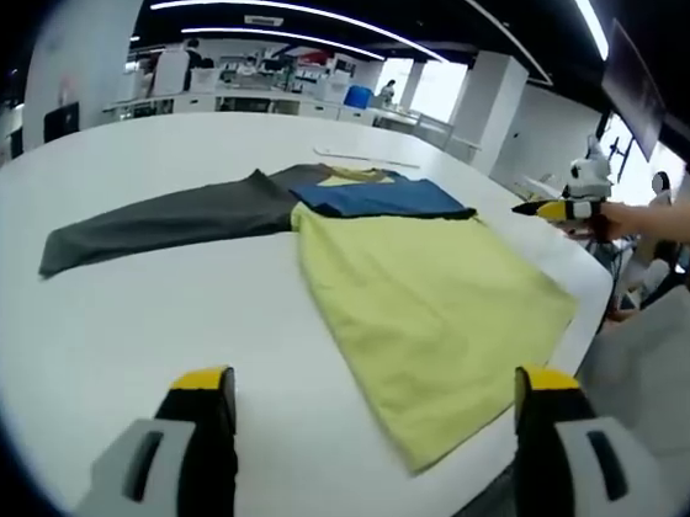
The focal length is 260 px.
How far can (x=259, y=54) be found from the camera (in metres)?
4.47

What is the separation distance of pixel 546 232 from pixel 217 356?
2.496 feet

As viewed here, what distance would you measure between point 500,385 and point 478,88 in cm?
506.3

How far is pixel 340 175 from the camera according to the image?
17.03 inches

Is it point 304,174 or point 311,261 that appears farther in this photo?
point 304,174

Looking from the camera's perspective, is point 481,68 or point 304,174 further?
point 481,68

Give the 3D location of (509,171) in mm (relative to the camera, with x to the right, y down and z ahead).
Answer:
(3308, -1809, 4318)

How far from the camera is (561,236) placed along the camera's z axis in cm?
57.5

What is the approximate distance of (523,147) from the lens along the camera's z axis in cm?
394.2

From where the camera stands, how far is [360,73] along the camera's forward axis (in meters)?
6.22

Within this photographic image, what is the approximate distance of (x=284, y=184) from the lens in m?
0.35

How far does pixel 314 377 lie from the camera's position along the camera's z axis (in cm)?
14.8

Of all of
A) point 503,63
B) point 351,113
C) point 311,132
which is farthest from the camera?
point 503,63

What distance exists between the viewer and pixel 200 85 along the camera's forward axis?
163.4cm

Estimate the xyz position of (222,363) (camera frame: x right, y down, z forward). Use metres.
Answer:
(-0.078, 0.064, 0.139)

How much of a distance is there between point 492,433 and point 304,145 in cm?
63.0

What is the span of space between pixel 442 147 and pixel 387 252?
2919mm

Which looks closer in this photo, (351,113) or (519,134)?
(351,113)

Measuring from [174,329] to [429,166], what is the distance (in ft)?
2.46

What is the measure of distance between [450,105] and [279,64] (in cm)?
413.1

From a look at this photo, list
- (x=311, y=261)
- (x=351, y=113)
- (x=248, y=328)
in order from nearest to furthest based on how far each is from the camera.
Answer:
1. (x=248, y=328)
2. (x=311, y=261)
3. (x=351, y=113)

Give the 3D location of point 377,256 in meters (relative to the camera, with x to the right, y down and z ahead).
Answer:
(0.033, -0.002, 0.259)

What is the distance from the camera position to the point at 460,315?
0.22m
